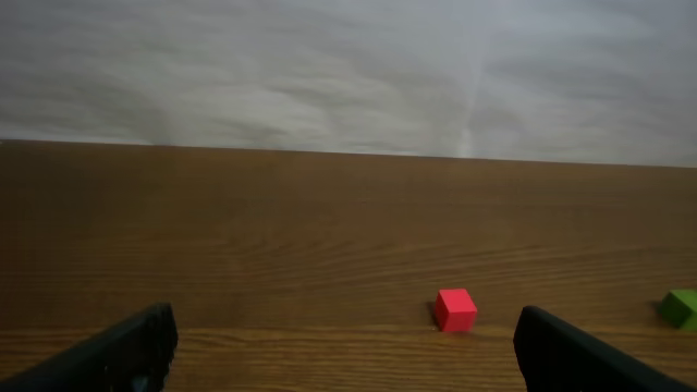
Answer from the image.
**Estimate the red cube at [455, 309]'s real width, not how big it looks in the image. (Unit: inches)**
1.4

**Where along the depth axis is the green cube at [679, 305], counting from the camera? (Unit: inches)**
13.0

